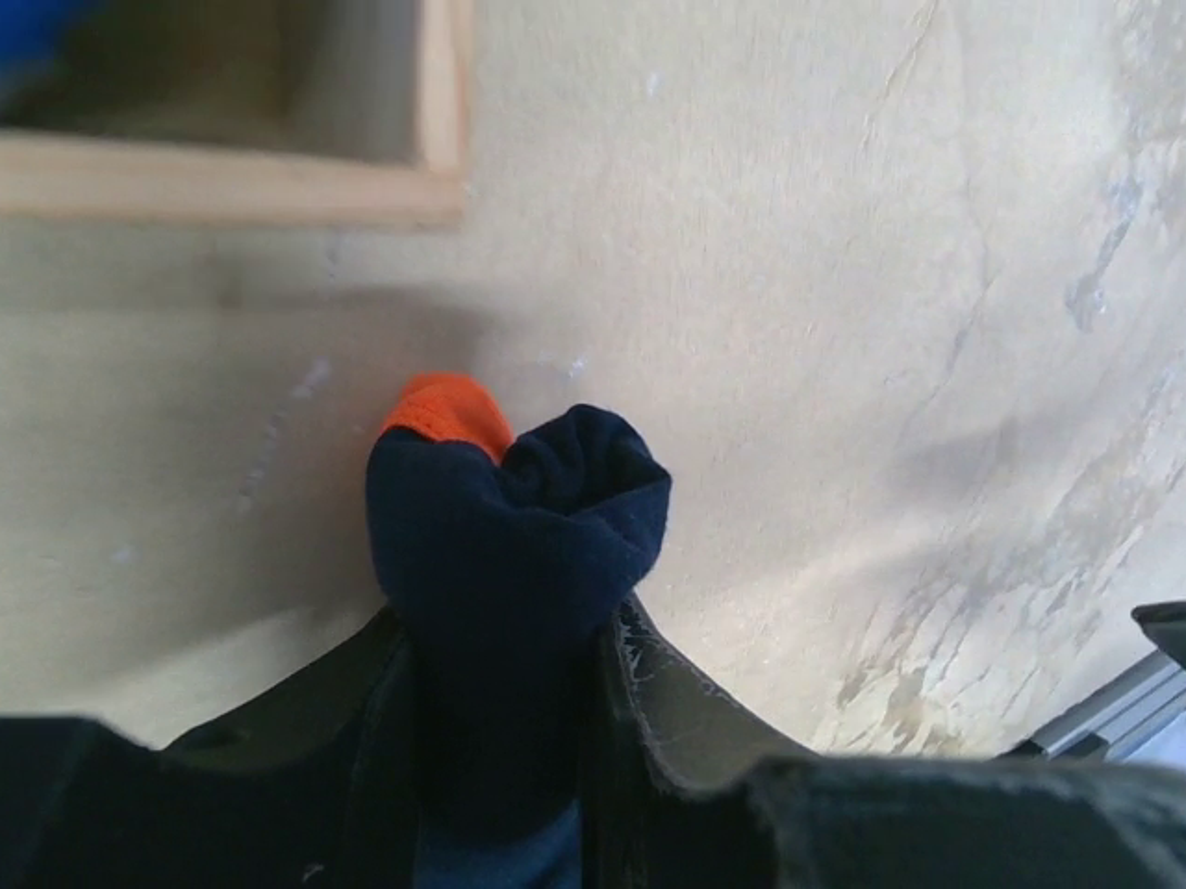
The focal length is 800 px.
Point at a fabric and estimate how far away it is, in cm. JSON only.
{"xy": [516, 526], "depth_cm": 11.2}
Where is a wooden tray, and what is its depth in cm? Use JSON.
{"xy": [271, 112], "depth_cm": 11.8}
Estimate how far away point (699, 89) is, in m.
0.163
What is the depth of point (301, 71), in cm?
11.1
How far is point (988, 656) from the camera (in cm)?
36.3
